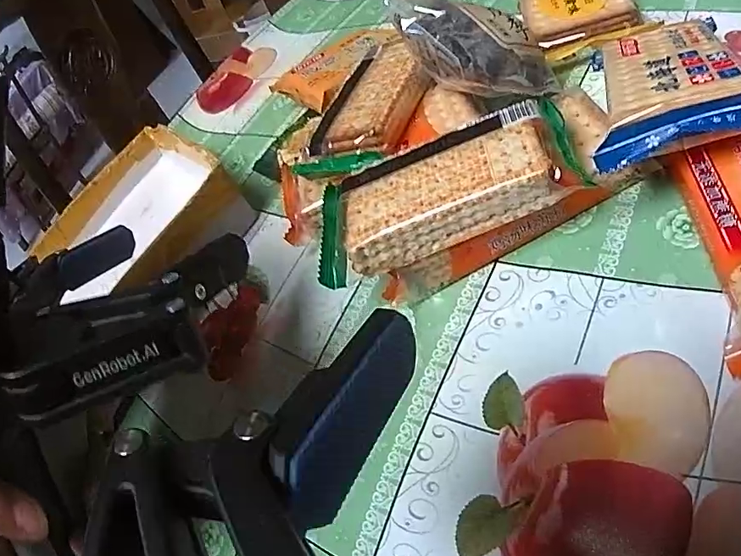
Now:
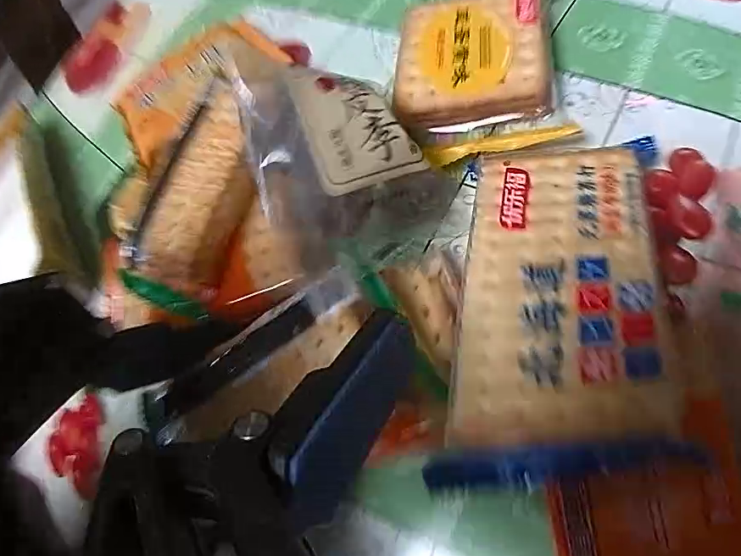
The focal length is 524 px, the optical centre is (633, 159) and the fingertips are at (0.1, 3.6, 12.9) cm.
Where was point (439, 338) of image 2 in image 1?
[588, 125]
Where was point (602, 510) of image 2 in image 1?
[732, 186]
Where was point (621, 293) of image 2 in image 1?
[709, 57]
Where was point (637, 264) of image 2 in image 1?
[715, 48]
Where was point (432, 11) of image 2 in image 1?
out of view
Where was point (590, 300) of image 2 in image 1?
[690, 62]
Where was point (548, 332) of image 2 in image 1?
[666, 76]
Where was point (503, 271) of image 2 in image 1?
[630, 68]
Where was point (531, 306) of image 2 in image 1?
[653, 72]
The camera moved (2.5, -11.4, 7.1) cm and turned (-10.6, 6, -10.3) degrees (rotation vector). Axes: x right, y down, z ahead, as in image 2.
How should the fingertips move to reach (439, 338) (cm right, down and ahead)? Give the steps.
In image 1: (588, 125)
Lens distortion: significant, but it mostly cancels in the depth
With the camera's turn undone = (588, 125) rotated by (10.6, -6, 10.3) degrees = (546, 11)
Shift in y = 11 - 338 = -327 px
Pixels from centre = 11 - 159 = -148 px
Depth = (focal length * move down - pixels from centre * move ahead) / shift = (524 * (-11.4) - (-148) * 7.1) / (-327) = (-5973.6 - (-1050.8)) / (-327) = -4922.8 / (-327) = 15.1 cm
Right of the camera ~ -6.1 cm
Down from the camera ~ 5.6 cm
Offset = (right, down, depth) - fingertips = (-6.1, 5.6, 15.1) - (0.1, 3.6, 12.9) = (-6.2, 2.0, 2.2) cm
Between the fingers? no
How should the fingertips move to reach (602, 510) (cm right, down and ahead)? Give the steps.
In image 1: (732, 186)
Lens distortion: too large to triangulate
Estimated depth ~ 11.6 cm
Right of the camera ~ -0.8 cm
Down from the camera ~ 9.3 cm
Offset = (right, down, depth) - fingertips = (-0.8, 9.3, 11.6) - (0.1, 3.6, 12.9) = (-0.9, 5.7, -1.3) cm
Between the fingers? no
